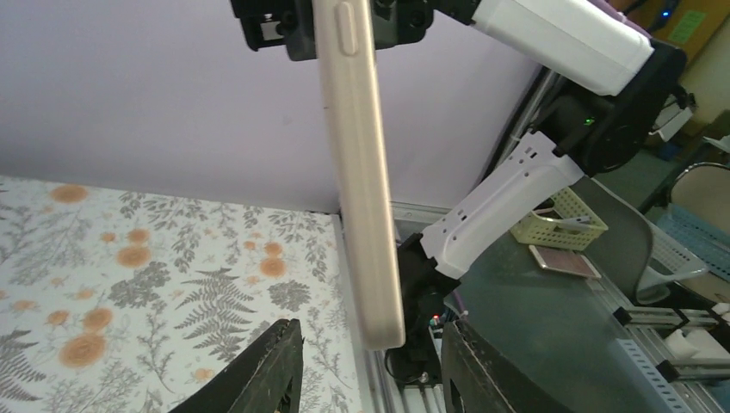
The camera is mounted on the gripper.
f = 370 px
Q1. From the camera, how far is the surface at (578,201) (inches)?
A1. about 36.5 in

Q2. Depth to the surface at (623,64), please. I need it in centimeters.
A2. about 32.5 cm

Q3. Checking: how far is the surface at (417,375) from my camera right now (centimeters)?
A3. about 49.4 cm

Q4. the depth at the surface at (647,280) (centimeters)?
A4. about 94.4 cm

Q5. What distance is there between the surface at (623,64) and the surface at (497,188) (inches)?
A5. about 6.6 in

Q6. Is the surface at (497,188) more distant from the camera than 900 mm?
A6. nope

